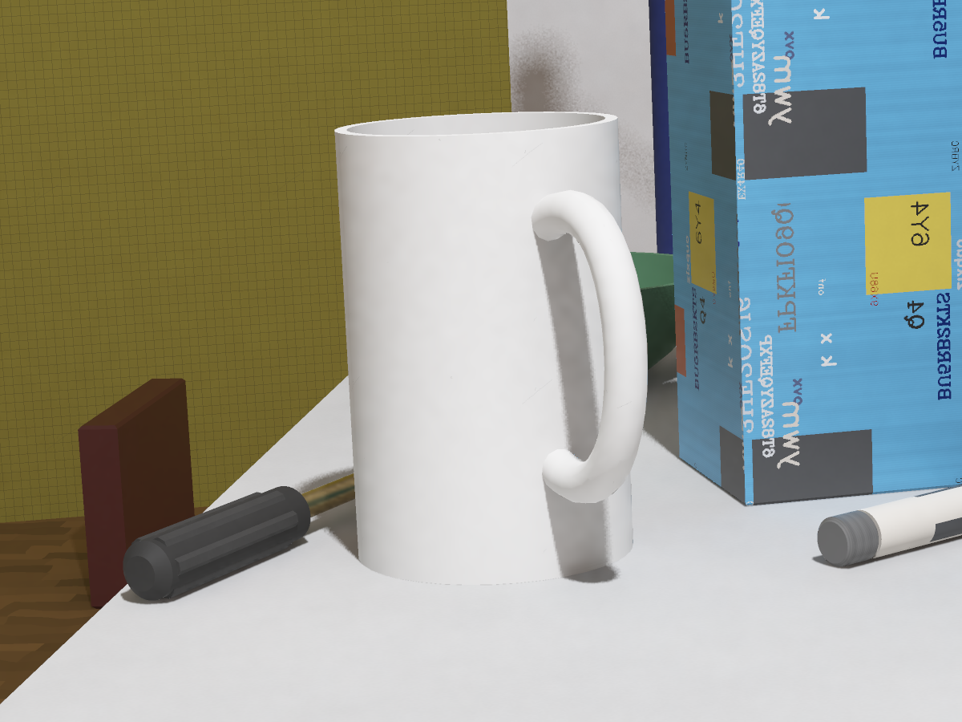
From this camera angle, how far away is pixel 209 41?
3375mm

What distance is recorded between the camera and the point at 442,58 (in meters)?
3.428

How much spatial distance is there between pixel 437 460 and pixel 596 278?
0.213ft

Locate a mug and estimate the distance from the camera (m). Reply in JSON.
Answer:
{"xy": [490, 345], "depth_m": 0.567}

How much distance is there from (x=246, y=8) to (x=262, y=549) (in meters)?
2.837

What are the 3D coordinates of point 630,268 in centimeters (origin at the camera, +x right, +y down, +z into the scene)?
(3.4, -2.1, 54.0)

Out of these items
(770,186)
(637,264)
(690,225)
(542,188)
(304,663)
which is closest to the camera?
(304,663)

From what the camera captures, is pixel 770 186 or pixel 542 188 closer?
pixel 542 188

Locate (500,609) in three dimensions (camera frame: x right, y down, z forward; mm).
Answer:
(5, 57, 555)

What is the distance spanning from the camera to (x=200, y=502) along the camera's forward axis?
137.02 inches

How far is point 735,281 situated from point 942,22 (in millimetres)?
87

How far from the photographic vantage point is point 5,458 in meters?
3.427

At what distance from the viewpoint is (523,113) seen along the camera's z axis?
2.038 feet

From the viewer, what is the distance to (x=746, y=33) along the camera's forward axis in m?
0.621

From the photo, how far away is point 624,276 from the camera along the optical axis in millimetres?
538

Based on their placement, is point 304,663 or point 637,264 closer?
point 304,663

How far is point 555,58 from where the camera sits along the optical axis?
4.649ft

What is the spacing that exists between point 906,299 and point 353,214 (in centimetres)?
15.8
